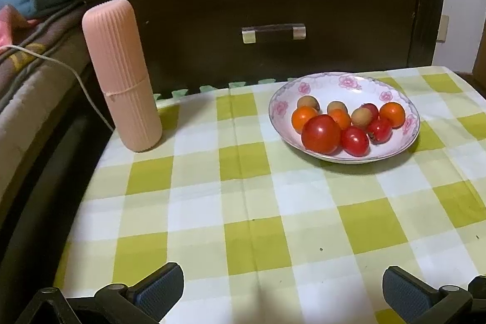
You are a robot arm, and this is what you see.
(1) If the arm drove the camera straight at either of the pink cylinder @ x=109, y=25 or the brown round fruit @ x=361, y=117 at the same speed, which would leave less time to stop before impact?
Solution: The pink cylinder.
(2) If the pink cylinder @ x=109, y=25 and the oval tomato @ x=354, y=140 exchange spots in this image, where does the oval tomato @ x=354, y=140 sit relative to the pink cylinder @ x=109, y=25, left or right?
Solution: Left.
(3) Which would a lidar pulse from the camera bounce back from later: the pink cylinder @ x=109, y=25 or the brown round fruit @ x=361, y=117?
Solution: The brown round fruit.
(4) Which side of the oval tomato @ x=354, y=140 would I tap, left or right as seen in the image, to move it farther from the pink cylinder @ x=109, y=25?
Solution: Left.
